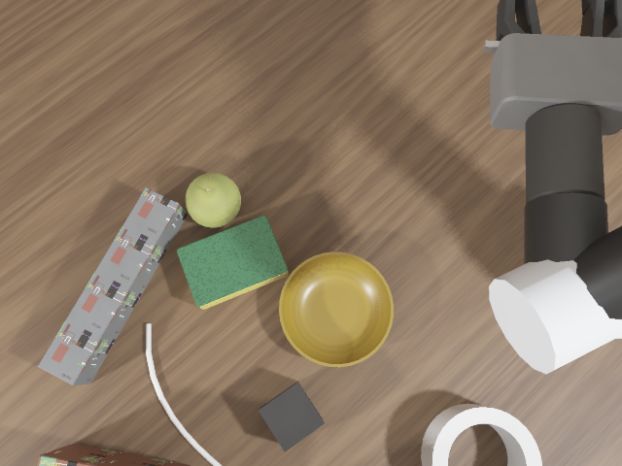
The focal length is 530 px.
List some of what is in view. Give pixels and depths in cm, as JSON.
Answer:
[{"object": "sponge", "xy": [232, 262], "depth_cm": 56.6}, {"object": "bowl", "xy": [336, 309], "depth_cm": 58.7}]

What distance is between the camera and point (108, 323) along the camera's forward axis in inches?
21.09

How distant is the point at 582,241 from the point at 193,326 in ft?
1.30

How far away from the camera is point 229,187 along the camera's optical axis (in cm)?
57.1

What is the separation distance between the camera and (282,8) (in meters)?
0.68

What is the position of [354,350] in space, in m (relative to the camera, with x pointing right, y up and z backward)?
(0.046, -0.125, -0.566)

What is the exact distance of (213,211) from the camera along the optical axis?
56.2cm

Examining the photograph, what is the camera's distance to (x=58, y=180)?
0.62 meters

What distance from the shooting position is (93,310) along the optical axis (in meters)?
0.54

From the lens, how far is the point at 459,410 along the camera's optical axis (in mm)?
536

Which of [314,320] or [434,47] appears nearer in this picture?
[314,320]

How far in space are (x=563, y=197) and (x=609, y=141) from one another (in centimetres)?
35.3

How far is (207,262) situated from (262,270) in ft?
0.20

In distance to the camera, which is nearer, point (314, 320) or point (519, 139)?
point (314, 320)

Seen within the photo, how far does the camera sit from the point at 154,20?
2.204 feet

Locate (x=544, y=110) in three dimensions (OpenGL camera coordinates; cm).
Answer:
(17.1, 9.0, -39.0)

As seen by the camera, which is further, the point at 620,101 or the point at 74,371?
the point at 74,371

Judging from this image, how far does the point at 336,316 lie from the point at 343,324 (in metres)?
0.01
